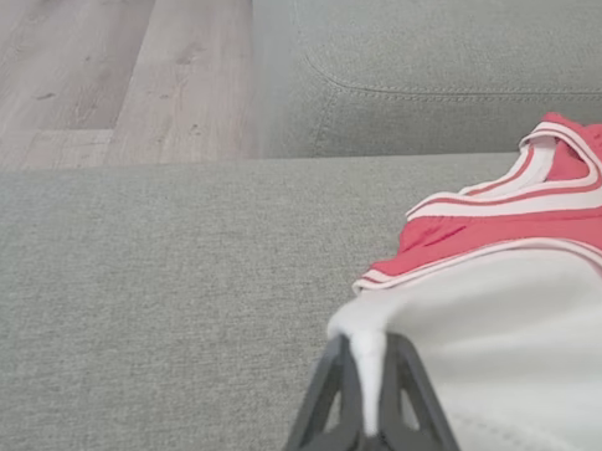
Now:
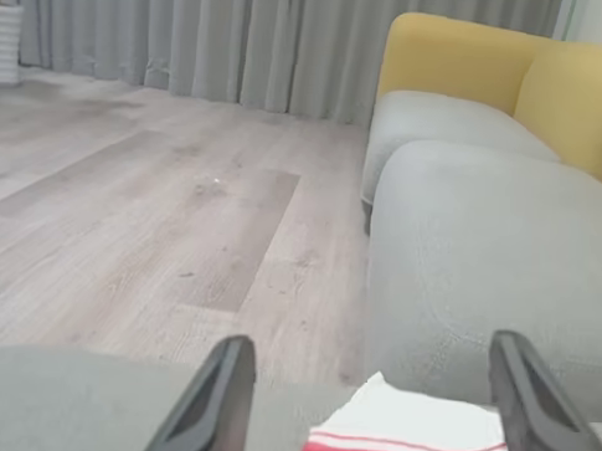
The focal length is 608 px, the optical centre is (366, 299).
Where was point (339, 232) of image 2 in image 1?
[223, 18]
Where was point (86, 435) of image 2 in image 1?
out of view
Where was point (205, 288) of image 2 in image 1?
[70, 108]
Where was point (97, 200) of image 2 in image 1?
out of view
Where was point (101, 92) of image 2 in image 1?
out of view
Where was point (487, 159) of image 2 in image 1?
out of view
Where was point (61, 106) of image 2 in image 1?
out of view
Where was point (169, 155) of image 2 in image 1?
out of view
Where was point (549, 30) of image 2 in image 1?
out of view
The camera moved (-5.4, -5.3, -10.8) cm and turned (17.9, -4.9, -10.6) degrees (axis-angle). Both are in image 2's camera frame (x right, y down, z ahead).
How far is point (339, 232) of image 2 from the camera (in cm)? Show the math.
Same point in image 1: (223, 18)
Lens distortion: small
With the camera's turn undone = (223, 18) rotated by (-17.9, 4.9, 10.6) degrees = (319, 212)
Disparity in x = 319 - 339 = -20 px
Pixels from centre = 319 - 366 = -47 px
Depth = (focal length * move right - pixels from centre * move ahead) / disparity = (608 * (-5.4) - (-47) * (-10.8)) / (-20) = (-3283.2 - 507.6) / (-20) = -3790.8 / (-20) = 189.5 cm
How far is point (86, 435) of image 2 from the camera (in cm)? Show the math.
Same point in image 1: out of view, so can't triangulate
Depth by eye ~ 34.8 cm
